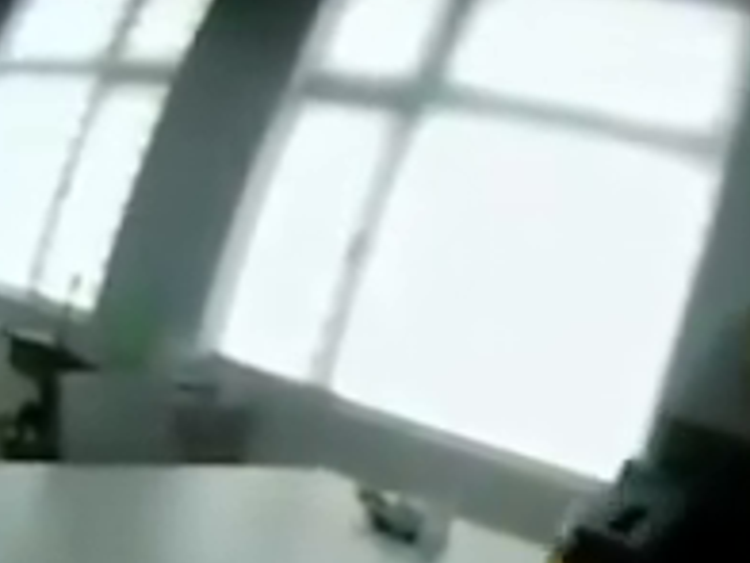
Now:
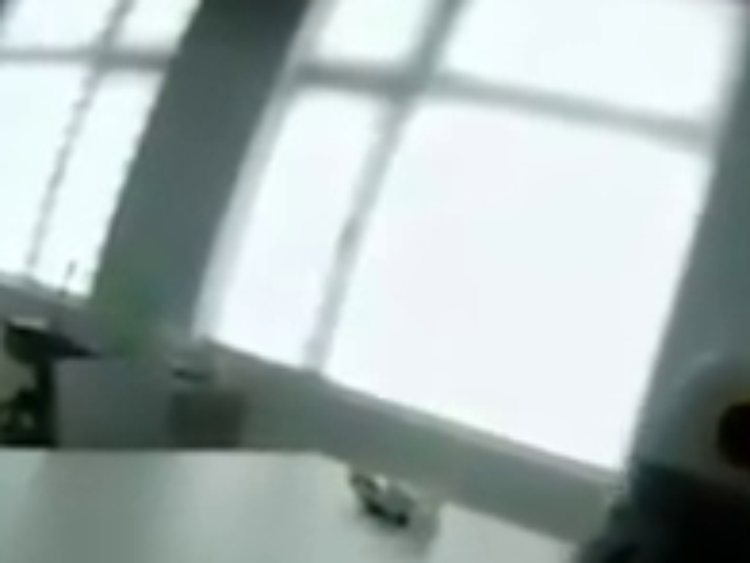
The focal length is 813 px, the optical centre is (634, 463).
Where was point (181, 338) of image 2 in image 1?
[186, 353]
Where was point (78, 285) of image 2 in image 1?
[83, 299]
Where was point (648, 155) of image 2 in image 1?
[657, 167]
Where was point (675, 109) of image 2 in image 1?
[684, 121]
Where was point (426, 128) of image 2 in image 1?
[434, 141]
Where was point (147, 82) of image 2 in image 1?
[152, 95]
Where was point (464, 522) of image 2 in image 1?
[474, 538]
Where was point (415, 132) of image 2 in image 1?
[422, 145]
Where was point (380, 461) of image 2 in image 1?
[389, 477]
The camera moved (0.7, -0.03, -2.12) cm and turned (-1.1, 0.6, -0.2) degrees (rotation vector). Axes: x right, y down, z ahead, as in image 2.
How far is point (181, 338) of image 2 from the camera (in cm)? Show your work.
In image 1: (186, 353)
Lens distortion: too large to triangulate
Depth by eye ~ 259.9 cm
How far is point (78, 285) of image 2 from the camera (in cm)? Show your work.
In image 1: (83, 299)
Lens distortion: too large to triangulate
Depth by eye ~ 266.9 cm
